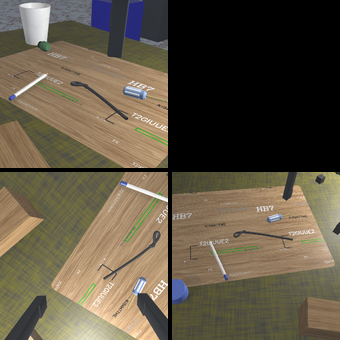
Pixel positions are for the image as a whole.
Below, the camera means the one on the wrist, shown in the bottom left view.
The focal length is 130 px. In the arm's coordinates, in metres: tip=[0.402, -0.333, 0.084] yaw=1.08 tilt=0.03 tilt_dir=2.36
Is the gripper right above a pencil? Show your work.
Pencil: at (148, 193)
Where the gripper would land: (90, 266)
Gap right in the image ≈ 0.117 m
Gap up in the image ≈ 0.151 m
Image right, in the arm's axes = (cos(yaw), sin(yaw)) = (cos(1.08), sin(1.08)) = (0.471, 0.882)
Image up, in the arm's axes = (-sin(yaw), cos(yaw)) = (-0.882, 0.471)
Move = gap right × image right + gap up × image up = 0.117 × (0.471, 0.882) + 0.151 × (-0.882, 0.471) = (-0.078, 0.174) m
Target = tip + move = (0.402, -0.333) + (-0.078, 0.174) = (0.324, -0.159) m
Distance to move = √((-0.078)² + 0.174²) = 0.191 m
Lined up (within 0.02 m)? 0.191 ≥ 0.02, so no
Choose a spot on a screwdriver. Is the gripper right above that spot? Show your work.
Screwdriver: at (137, 288)
Where the gripper would land: (90, 266)
Gap right in the image ≈ 0.104 m
Gap up in the image ≈ -0.048 m
Image right, in the arm's axes = (cos(yaw), sin(yaw)) = (cos(1.08), sin(1.08)) = (0.471, 0.882)
Image up, in the arm's axes = (-sin(yaw), cos(yaw)) = (-0.882, 0.471)
Move = gap right × image right + gap up × image up = 0.104 × (0.471, 0.882) + (-0.048) × (-0.882, 0.471) = (0.091, 0.069) m
Target = tip + move = (0.402, -0.333) + (0.091, 0.069) = (0.493, -0.264) m
Distance to move = √(0.091² + 0.069²) = 0.114 m
Lined up (within 0.02 m)? 0.114 ≥ 0.02, so no
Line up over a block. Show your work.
Block: at (4, 223)
Where the gripper would land: (90, 266)
Gap right in the image ≈ -0.135 m
Gap up in the image ≈ 0.094 m
Image right, in the arm's axes = (cos(yaw), sin(yaw)) = (cos(1.08), sin(1.08)) = (0.471, 0.882)
Image up, in the arm's axes = (-sin(yaw), cos(yaw)) = (-0.882, 0.471)
Move = gap right × image right + gap up × image up = -0.135 × (0.471, 0.882) + 0.094 × (-0.882, 0.471) = (-0.146, -0.075) m
Target = tip + move = (0.402, -0.333) + (-0.146, -0.075) = (0.256, -0.408) m
Distance to move = √((-0.146)² + (-0.075)²) = 0.164 m
Lined up before moving (within 0.02 m)? 0.164 ≥ 0.02, so no
